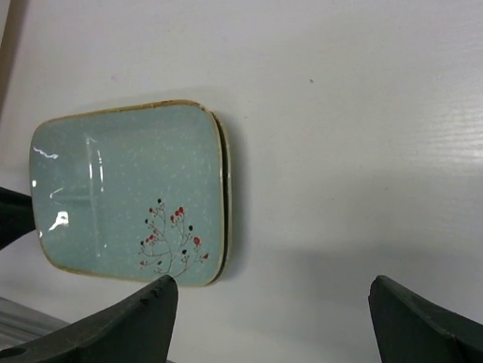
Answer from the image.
[INFO] the pale teal divided plate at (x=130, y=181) forward offset from the fingertips along the gripper's pointing direction (centimetres): 14.6
[INFO] lateral correction for the pale teal divided plate: left
